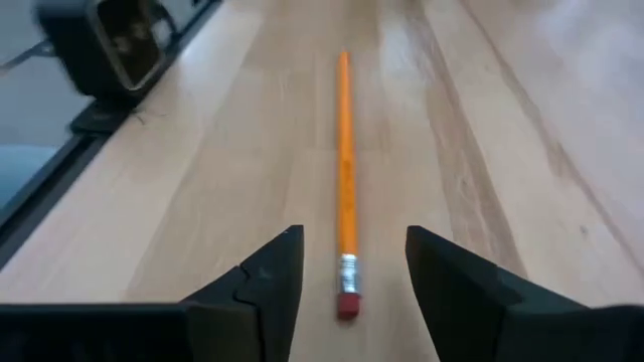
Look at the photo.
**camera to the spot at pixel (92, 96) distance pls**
17.0 cm

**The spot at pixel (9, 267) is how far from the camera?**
11.2 cm

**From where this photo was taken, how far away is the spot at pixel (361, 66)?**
22.4 cm

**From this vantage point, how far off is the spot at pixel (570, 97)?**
21.1 cm

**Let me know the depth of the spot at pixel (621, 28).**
30.2 cm

